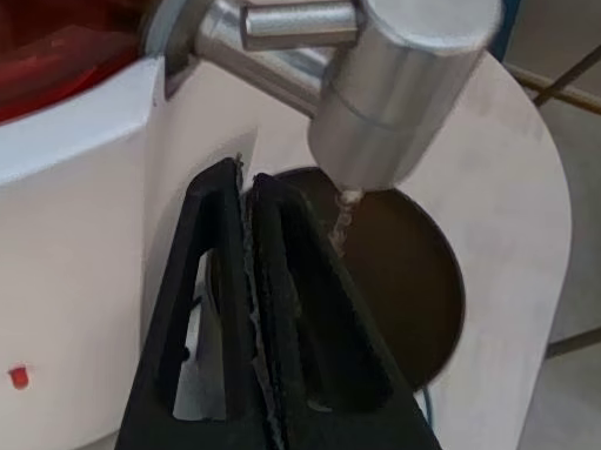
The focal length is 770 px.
<question>how far behind pixel (218, 47), depth-wise, is pixel (568, 121)? A rough figure will do.</question>
<answer>127 cm.</answer>
<question>Report the depth value at the cup at (411, 293). A rough figure will do.</question>
<answer>24 cm.</answer>
<question>I want to know how far the tap at (405, 56) is from the camera. A rough figure will do.</question>
<answer>13 cm.</answer>
